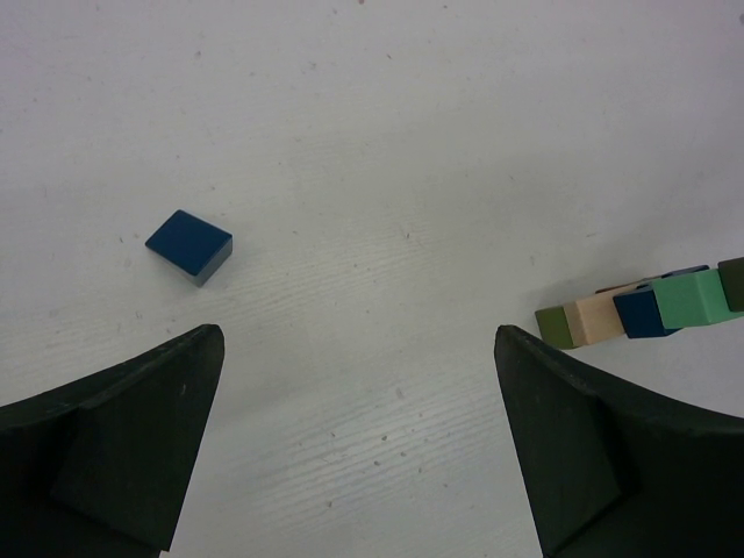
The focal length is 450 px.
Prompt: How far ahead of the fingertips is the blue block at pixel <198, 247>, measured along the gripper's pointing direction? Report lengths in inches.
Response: Approx. 3.8 in.

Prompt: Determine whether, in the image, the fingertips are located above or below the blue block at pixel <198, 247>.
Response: Below.

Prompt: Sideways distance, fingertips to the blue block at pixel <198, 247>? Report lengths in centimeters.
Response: Left: 8.9 cm.

